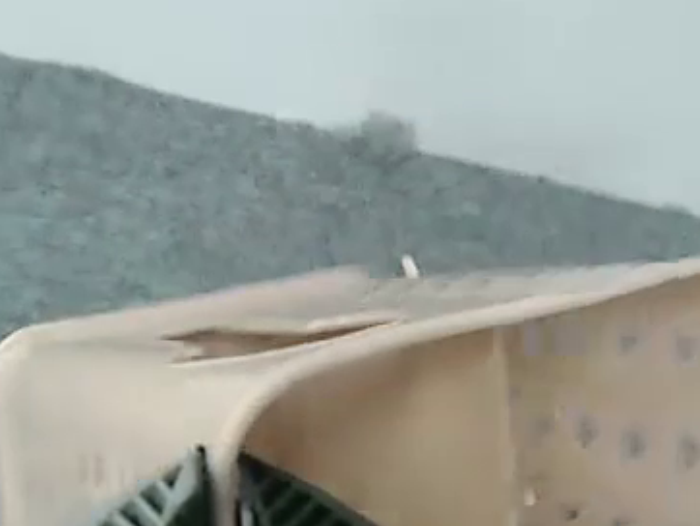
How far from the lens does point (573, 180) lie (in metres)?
0.464

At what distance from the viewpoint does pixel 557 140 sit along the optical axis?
0.445 metres

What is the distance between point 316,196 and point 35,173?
12.7 centimetres

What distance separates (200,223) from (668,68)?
22.4 cm

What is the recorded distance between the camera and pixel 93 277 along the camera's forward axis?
35.6 centimetres

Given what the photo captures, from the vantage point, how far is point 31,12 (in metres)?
0.403

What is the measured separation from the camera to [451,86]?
424 mm

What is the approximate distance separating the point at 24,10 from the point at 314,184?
154mm

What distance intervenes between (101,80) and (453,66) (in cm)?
16.9

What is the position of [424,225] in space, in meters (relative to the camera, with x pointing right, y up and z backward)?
(0.035, 0.018, -0.420)

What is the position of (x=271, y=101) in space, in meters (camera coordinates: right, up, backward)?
(-0.038, 0.079, -0.432)

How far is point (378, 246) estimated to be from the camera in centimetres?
40.5

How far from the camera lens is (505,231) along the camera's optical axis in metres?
0.432

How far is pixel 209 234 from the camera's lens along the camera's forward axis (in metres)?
0.385

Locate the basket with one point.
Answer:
(559, 443)
